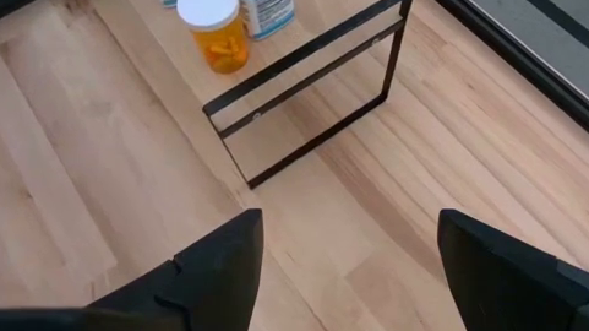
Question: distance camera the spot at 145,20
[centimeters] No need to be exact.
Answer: 38

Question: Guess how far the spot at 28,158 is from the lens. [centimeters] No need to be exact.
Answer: 50

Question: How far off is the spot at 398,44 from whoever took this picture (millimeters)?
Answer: 396

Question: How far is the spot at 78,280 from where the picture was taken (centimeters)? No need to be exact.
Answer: 45

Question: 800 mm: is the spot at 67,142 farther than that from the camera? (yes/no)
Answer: No

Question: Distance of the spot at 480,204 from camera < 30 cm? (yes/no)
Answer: No

